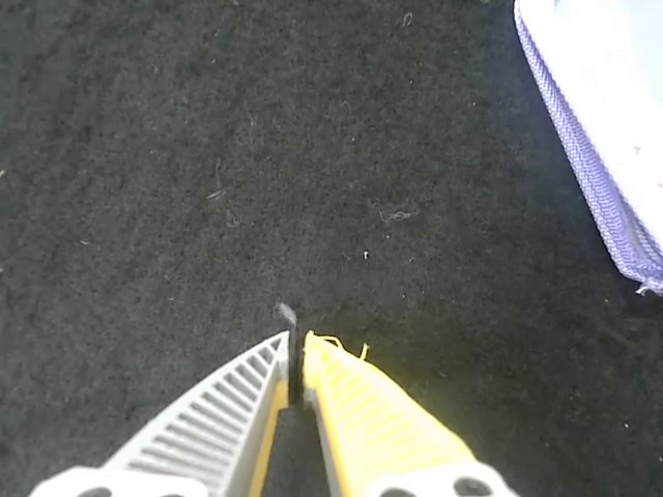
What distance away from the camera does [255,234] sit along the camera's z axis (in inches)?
6.55

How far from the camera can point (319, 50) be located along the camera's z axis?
178mm

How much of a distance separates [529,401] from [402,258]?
6.6 centimetres

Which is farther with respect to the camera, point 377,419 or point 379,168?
point 379,168

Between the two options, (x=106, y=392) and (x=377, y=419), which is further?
(x=106, y=392)

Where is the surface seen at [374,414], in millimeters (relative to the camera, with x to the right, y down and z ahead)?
(11, 35, 96)

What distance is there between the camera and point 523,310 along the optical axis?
0.170m

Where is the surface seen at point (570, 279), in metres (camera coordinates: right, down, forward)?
(0.091, 0.013, 0.173)

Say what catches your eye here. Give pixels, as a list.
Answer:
- pouch (611, 124)

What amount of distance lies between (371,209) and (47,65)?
12.7cm

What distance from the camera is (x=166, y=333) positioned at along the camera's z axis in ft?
0.523

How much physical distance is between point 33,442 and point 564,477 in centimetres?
17.8

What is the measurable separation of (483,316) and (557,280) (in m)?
0.032

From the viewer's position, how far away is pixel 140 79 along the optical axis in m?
0.171

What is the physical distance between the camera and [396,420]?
93 millimetres

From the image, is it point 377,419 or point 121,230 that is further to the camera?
point 121,230

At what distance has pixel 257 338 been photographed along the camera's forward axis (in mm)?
161

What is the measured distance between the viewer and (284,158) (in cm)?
17.1
